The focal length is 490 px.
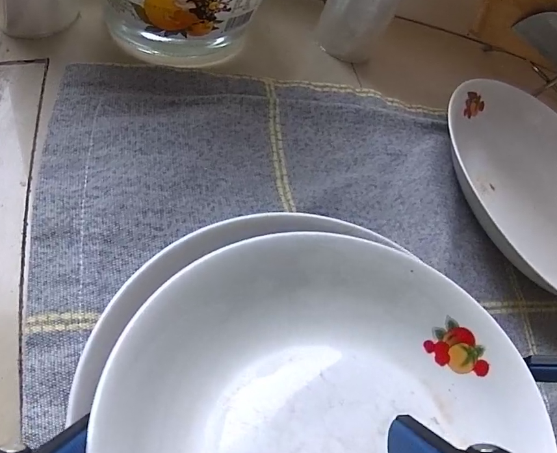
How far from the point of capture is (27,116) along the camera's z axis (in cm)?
23.3

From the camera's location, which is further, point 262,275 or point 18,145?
point 18,145

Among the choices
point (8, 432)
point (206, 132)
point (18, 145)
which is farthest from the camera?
point (206, 132)

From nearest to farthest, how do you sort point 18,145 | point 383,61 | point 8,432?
1. point 8,432
2. point 18,145
3. point 383,61

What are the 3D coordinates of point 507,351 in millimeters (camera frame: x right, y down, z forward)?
(95, 48, 178)

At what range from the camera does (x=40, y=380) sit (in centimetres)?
16.6

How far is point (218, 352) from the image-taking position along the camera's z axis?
153 millimetres

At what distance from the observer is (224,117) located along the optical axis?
264mm

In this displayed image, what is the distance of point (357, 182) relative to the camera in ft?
0.882

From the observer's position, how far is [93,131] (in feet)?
0.776

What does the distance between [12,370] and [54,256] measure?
0.053 metres

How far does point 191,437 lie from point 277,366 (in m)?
0.040

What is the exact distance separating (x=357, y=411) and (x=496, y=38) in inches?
11.53

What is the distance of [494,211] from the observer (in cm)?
29.3

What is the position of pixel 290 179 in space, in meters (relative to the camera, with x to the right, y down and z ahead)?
(0.006, -0.025, 0.258)

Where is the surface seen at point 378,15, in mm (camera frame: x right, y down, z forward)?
(69, -147, 309)

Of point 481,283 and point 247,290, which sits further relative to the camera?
point 481,283

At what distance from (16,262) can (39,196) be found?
3.5cm

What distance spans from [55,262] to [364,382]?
0.138 m

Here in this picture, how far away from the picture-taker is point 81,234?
0.671ft

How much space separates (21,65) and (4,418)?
0.204 meters

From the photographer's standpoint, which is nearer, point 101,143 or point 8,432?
point 8,432

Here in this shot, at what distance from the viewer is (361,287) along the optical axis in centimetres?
18.0
